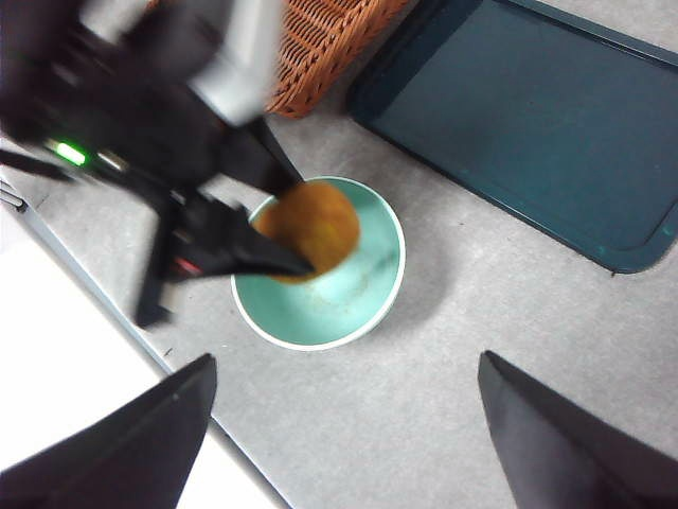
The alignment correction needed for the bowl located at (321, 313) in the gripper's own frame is 2 centimeters left and 10 centimeters down.
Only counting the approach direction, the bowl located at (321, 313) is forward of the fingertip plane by 21 centimeters.
